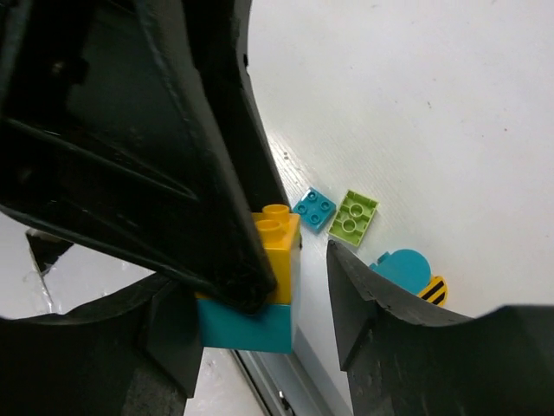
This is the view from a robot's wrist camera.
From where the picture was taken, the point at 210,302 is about 4.3 in away.
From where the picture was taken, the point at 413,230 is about 12.8 in away.
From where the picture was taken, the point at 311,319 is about 12.6 in away.
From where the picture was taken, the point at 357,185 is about 13.6 in away.
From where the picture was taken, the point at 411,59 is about 14.7 in away.
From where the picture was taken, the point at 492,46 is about 14.2 in away.
